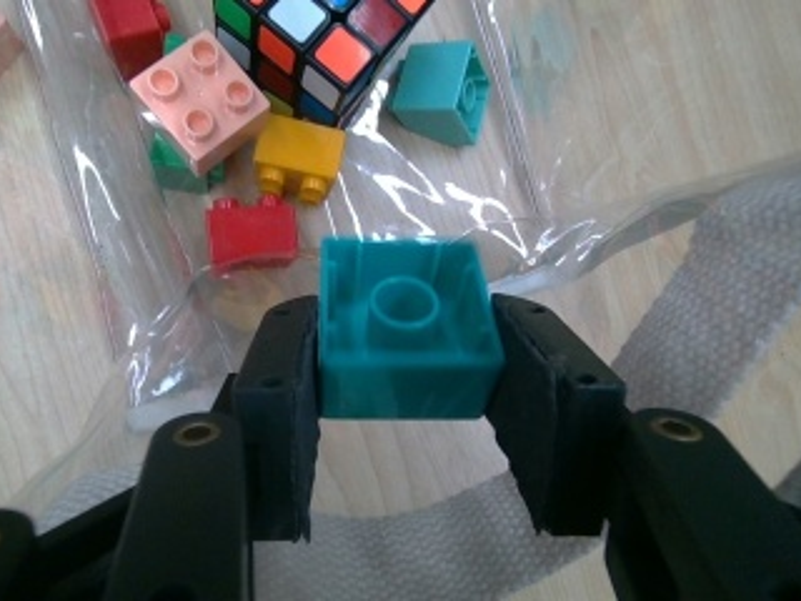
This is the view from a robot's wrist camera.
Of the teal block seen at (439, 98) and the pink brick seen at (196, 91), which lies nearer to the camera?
the pink brick

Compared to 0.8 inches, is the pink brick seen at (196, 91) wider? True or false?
true

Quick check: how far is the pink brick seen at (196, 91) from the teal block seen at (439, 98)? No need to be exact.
4 inches

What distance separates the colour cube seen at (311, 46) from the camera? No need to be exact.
7 inches

